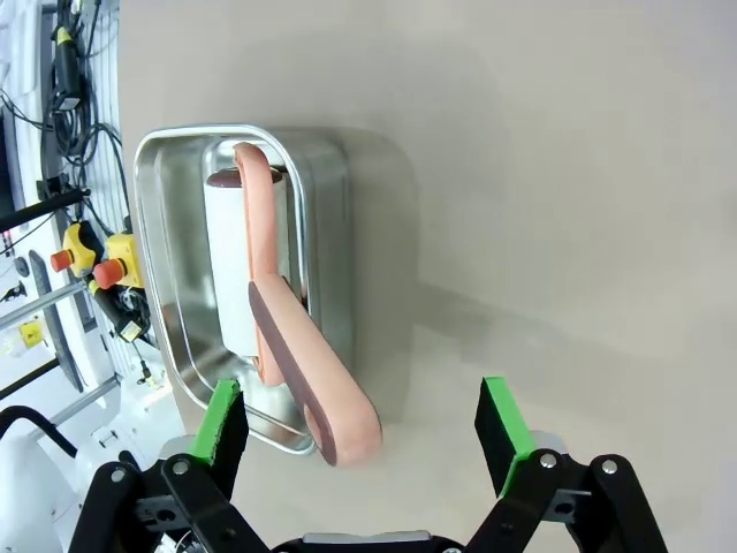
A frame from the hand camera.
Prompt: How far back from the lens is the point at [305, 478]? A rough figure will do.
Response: About 344 millimeters

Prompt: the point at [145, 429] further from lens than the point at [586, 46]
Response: Yes

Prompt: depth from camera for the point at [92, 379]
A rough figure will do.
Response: About 884 millimeters

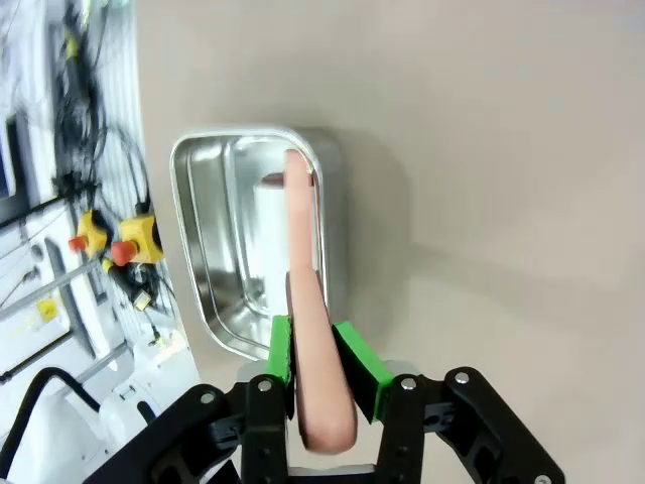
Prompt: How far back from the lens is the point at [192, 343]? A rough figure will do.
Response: About 448 millimeters

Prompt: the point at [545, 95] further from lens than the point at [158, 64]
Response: No

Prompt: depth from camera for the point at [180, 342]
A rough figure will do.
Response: About 706 millimeters

